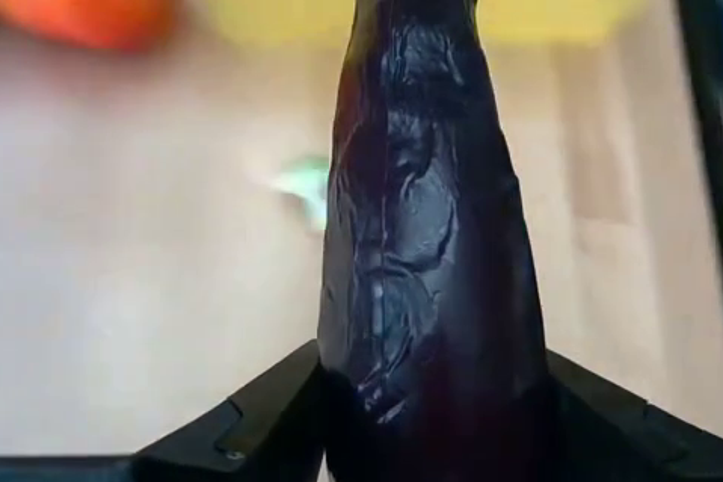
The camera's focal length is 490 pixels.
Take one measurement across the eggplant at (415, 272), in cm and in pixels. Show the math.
Physical span ≈ 3.7 cm
Edge pixels: (324, 279), (532, 264)
Span in pixels = √((532 − 324)² + (279 − 264)²) = 209 px
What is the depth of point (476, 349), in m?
0.08
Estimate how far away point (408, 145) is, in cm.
8.3
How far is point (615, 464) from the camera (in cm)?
6.9
